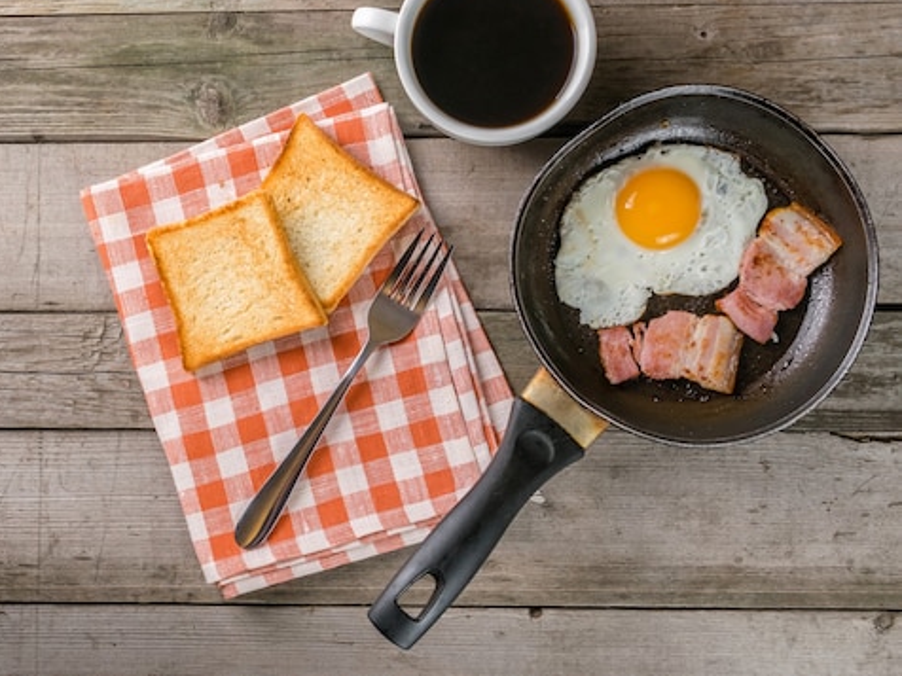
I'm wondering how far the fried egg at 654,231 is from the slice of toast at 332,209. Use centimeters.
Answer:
17.0 centimeters
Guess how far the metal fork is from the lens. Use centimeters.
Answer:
88.7 centimeters
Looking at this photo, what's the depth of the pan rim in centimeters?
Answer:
85.7 centimeters
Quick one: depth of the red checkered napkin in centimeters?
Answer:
90.3 centimeters
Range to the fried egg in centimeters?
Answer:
87.0 centimeters
